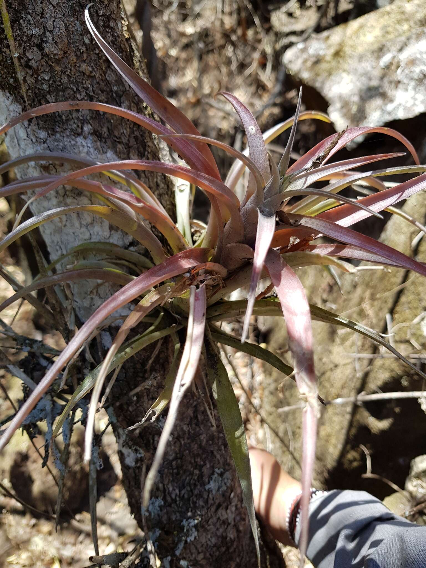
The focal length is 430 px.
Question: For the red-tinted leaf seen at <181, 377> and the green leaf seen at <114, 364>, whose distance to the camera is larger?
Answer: The green leaf lies farther out.

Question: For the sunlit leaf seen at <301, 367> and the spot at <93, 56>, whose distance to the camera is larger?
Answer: The spot at <93, 56> lies farther out.

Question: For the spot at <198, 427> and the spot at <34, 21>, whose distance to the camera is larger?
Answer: The spot at <198, 427> lies farther out.

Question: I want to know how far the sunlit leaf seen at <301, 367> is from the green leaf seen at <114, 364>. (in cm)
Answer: The distance is about 22.3cm.

